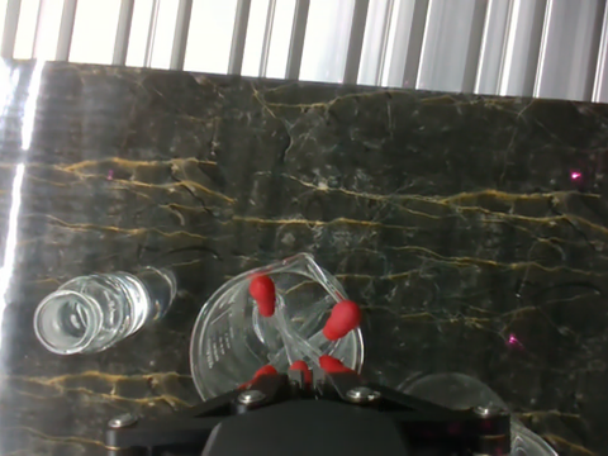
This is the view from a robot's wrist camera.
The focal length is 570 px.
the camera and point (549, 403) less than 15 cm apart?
no

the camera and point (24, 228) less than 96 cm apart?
yes

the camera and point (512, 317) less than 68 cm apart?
yes

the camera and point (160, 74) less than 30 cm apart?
no

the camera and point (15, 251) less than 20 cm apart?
no

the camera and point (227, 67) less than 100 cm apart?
yes

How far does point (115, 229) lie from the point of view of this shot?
39.6 cm

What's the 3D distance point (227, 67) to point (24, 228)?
17.8 cm

